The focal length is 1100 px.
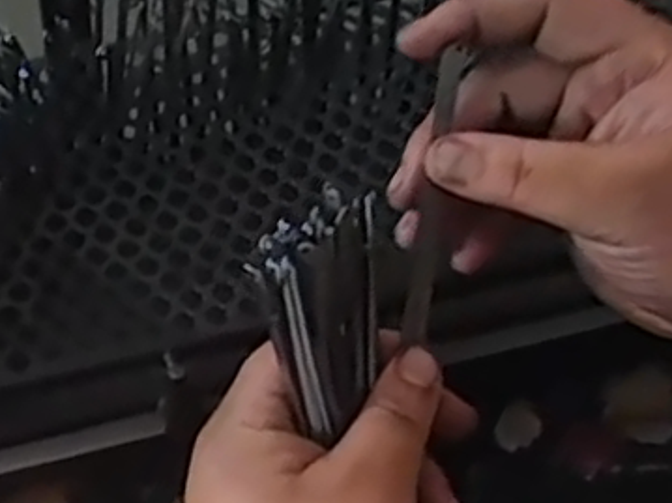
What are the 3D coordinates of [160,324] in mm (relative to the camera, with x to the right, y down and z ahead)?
(-62, 26, 381)

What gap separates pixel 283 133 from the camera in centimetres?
43.2

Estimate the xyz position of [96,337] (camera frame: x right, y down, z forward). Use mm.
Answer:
(-82, 30, 368)

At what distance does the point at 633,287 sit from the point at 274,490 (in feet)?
0.408

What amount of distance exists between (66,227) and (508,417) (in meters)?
0.249

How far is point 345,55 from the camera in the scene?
453 millimetres

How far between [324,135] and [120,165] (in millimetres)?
80

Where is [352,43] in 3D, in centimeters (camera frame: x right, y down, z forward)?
(0.5, -8.5, 46.1)

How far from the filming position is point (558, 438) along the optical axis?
0.535m

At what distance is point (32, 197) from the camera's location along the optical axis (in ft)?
1.307

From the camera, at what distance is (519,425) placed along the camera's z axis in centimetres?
54.1

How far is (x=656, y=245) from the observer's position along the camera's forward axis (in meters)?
0.334

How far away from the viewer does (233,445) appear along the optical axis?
320mm

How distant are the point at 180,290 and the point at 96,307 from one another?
3.1 centimetres

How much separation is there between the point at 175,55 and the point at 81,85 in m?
0.039

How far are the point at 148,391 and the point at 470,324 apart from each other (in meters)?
0.129

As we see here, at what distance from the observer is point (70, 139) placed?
1.359 feet

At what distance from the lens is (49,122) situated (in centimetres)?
41.0
